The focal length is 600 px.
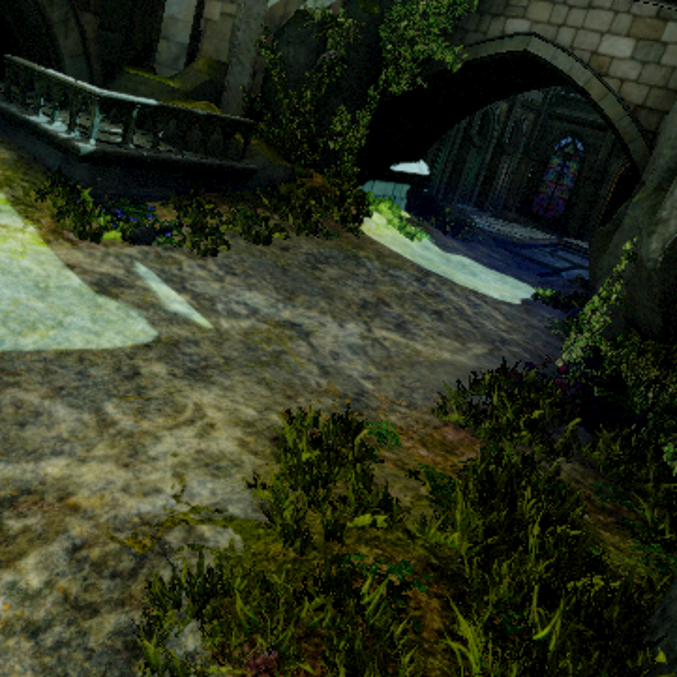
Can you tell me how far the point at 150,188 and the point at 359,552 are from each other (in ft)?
28.5

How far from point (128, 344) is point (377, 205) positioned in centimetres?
1090

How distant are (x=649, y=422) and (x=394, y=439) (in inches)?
149

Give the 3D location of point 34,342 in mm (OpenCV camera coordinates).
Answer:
(-3188, 20, 6167)

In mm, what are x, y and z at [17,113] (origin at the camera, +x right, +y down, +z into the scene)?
(-6131, -4300, 10680)

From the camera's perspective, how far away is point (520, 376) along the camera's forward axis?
28.7 feet

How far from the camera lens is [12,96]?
12.2 meters

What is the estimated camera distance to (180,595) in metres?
3.89

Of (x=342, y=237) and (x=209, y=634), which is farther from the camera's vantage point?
(x=342, y=237)

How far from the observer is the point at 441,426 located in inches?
292

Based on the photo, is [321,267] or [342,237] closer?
[321,267]

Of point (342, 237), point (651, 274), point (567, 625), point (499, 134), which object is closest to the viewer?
point (567, 625)

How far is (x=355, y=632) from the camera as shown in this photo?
3.81 m

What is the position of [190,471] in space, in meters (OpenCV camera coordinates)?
(-1.22, 1.05, 5.00)

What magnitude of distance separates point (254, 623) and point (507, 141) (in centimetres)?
2702

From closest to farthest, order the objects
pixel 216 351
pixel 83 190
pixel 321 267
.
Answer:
pixel 216 351, pixel 83 190, pixel 321 267

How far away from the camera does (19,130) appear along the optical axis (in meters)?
11.0

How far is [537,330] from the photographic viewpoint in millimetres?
11997

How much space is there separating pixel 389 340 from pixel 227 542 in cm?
541

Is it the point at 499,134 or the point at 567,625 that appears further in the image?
the point at 499,134

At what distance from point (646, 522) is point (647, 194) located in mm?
5895

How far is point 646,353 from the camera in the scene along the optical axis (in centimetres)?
913

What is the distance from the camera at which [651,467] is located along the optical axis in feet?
23.1
